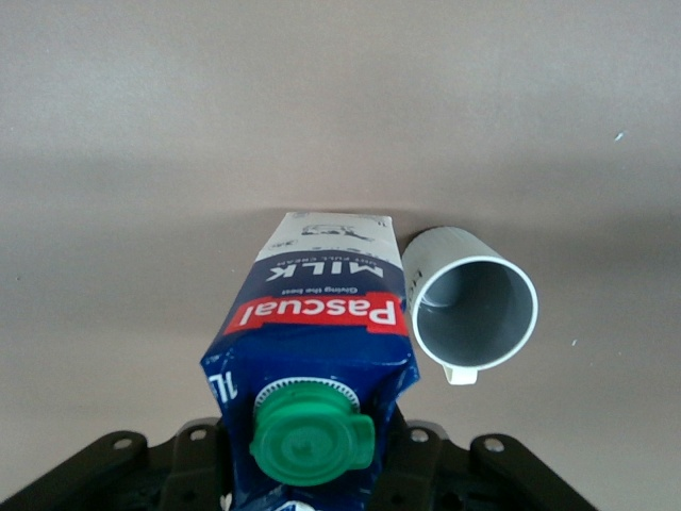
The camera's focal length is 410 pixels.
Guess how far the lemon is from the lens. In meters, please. not in this picture
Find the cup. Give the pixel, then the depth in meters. (x=474, y=311), 0.337 meters
